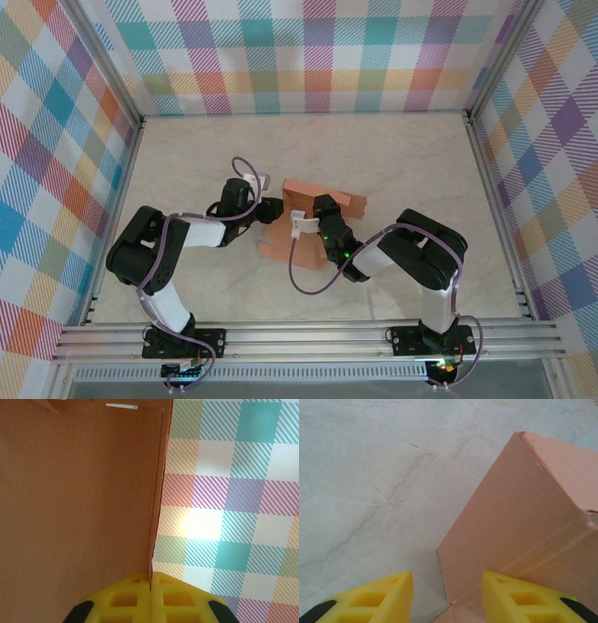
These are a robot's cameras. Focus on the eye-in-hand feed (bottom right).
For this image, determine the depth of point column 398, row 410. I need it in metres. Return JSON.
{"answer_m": 0.190}

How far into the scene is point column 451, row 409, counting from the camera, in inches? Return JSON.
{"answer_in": 9.0}

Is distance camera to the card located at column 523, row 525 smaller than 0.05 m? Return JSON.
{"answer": false}

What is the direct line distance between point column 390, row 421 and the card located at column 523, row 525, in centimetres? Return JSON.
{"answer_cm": 16.7}

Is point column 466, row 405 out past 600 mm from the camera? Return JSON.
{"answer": false}

